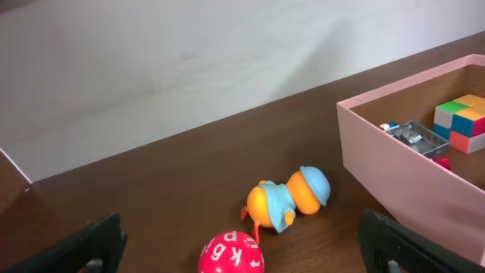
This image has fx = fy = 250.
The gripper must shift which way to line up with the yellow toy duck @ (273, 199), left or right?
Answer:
right
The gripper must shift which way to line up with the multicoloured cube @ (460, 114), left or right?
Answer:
right
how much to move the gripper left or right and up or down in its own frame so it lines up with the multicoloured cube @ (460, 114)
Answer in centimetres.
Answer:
26.6 right, 3.4 down
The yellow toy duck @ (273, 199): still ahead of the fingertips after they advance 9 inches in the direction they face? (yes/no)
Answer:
no
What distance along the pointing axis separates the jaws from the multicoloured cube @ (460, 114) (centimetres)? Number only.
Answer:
21.0
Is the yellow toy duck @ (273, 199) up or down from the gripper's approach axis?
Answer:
down
